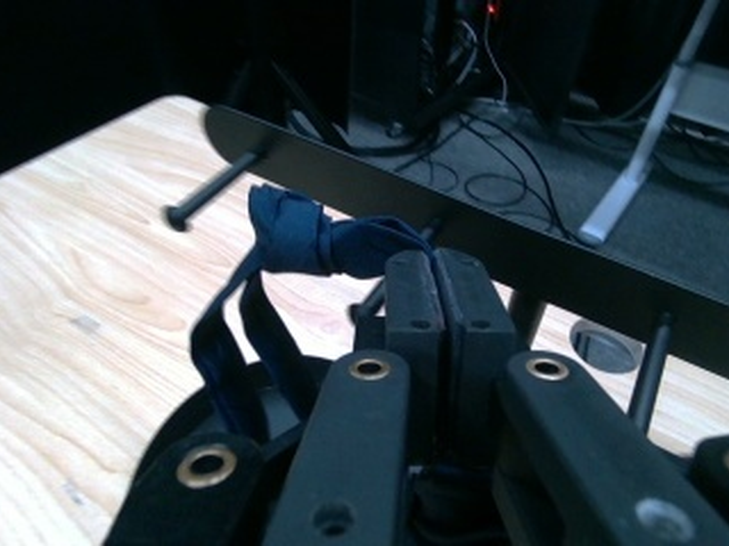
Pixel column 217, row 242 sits 1.4 feet from the camera.
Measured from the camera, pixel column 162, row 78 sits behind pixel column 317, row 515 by 3.9 feet.
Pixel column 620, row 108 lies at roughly 5.5 feet from the camera.
